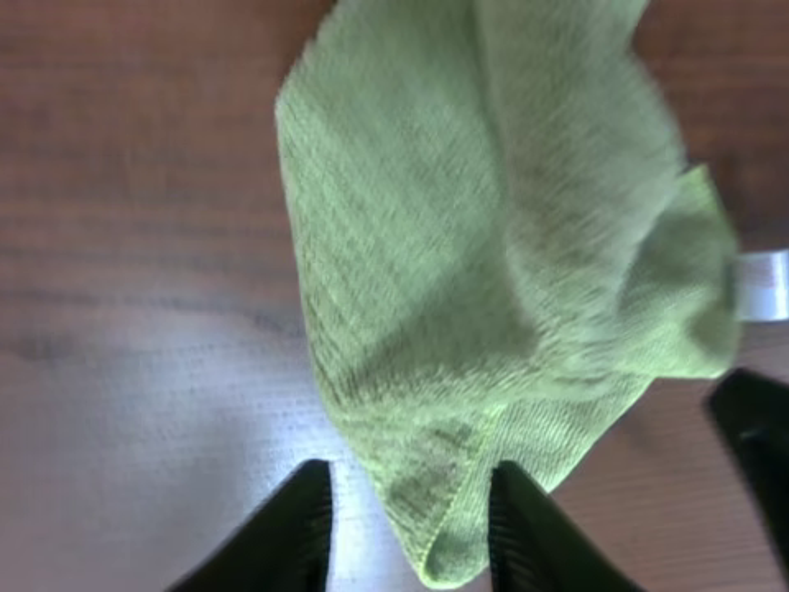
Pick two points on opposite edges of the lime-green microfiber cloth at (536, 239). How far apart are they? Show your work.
Real size ~ 15.4 cm
Endpoints: (308, 328), (706, 174)
Apparent size = sqrt((706 - 308)**2 + (328 - 174)**2) = 427 px
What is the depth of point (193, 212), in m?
0.178
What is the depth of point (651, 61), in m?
0.183
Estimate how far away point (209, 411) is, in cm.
19.9
